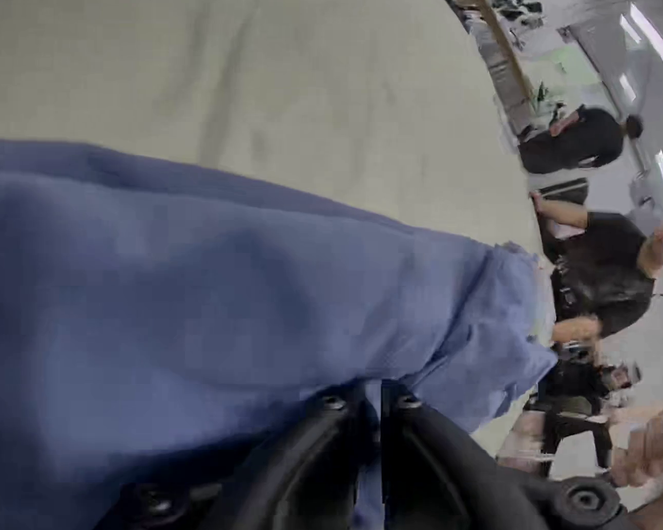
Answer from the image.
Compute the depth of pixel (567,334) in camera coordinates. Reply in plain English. 0.89 m, roughly.
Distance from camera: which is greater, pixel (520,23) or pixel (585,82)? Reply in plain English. Pixel (585,82) is deeper.
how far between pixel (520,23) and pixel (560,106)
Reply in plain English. That's roughly 1.30 m.
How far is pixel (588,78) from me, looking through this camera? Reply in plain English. 2.79 m.
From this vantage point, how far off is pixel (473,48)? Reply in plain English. It's roughly 0.75 m from the lens.
